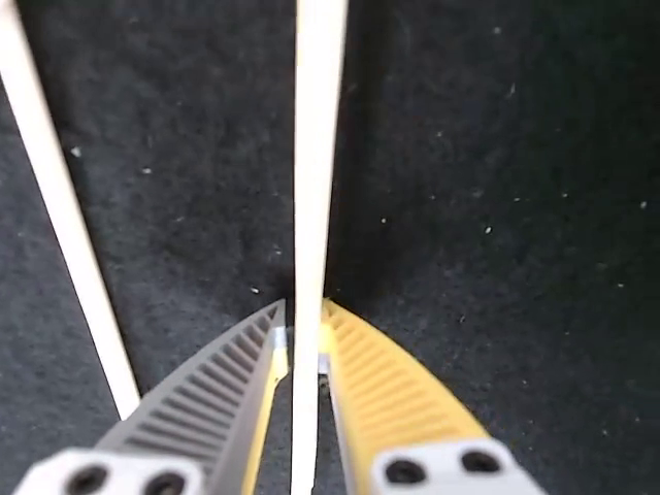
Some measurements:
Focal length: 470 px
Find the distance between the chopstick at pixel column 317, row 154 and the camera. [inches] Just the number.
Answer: 3.9
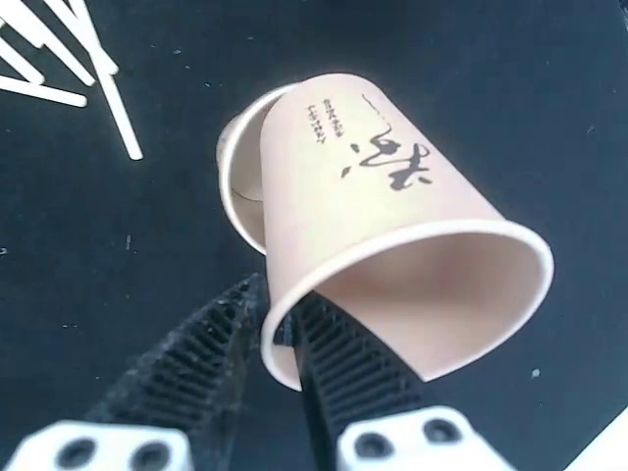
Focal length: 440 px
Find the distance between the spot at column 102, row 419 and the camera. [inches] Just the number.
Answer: 3.2
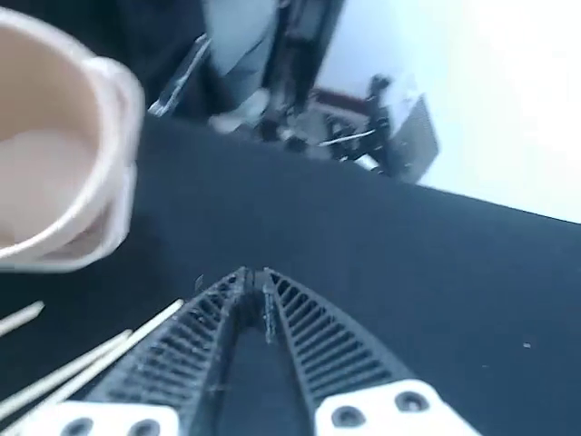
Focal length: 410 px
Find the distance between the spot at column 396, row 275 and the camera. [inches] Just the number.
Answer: 13.1
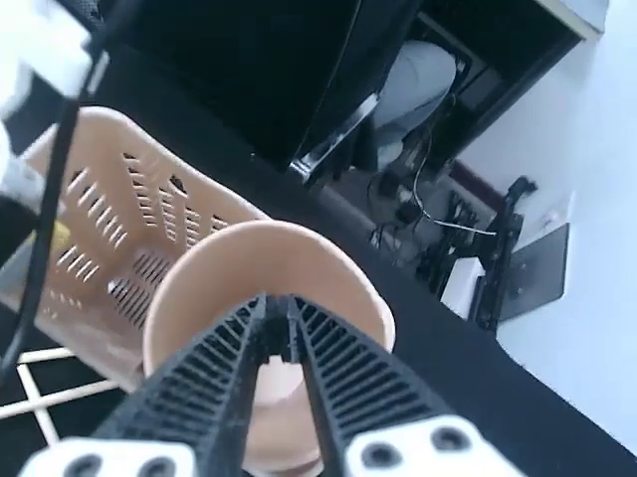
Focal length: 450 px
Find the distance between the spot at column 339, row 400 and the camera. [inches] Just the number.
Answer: 3.6
